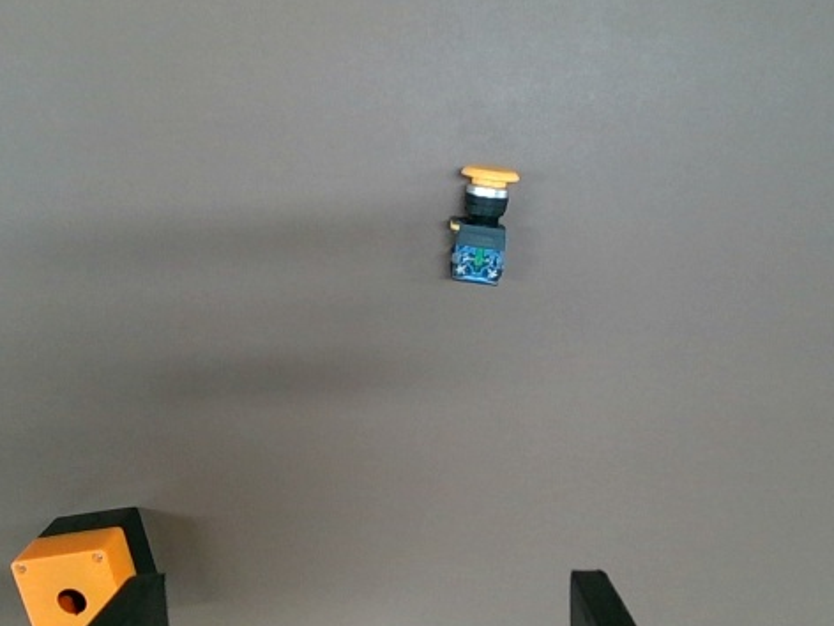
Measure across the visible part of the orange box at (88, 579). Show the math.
Actual size ≈ 8.1 cm
Edges: (23, 603), (132, 564)
Apparent size = √((132 - 23)² + (603 - 564)²) = 116 px
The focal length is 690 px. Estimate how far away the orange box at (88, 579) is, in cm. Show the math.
Depth = focal length · actual size / apparent size = 690 · 8.1 / 116 = 48.2 cm
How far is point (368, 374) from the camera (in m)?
0.514
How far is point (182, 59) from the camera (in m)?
0.456
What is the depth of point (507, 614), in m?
0.570
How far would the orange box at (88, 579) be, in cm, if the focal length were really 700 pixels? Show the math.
Depth = focal length · actual size / apparent size = 700 · 8.1 / 116 = 48.9 cm
